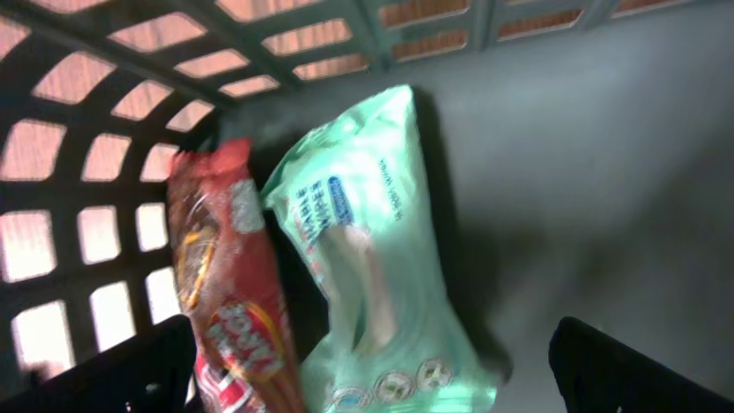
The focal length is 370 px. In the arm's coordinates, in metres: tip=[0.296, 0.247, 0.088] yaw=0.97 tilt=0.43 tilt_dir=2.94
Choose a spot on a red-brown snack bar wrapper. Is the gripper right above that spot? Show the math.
Red-brown snack bar wrapper: at (227, 282)
Spot straight below the gripper: (384, 296)
Gap right in the picture ≈ -0.055 m
Gap up in the picture ≈ 0.004 m
Picture right, in the arm's axes = (cos(yaw), sin(yaw)) = (cos(0.97), sin(0.97)) = (0.565, 0.825)
Picture up, in the arm's axes = (-sin(yaw), cos(yaw)) = (-0.825, 0.565)
Move = gap right × picture right + gap up × picture up = -0.055 × (0.565, 0.825) + 0.004 × (-0.825, 0.565) = (-0.034, -0.043) m
Goal = tip + move = (0.296, 0.247) + (-0.034, -0.043) = (0.262, 0.204) m
Length of the move = √((-0.034)² + (-0.043)²) = 0.055 m
Lined up (within 0.02 m)? 0.055 ≥ 0.02, so no
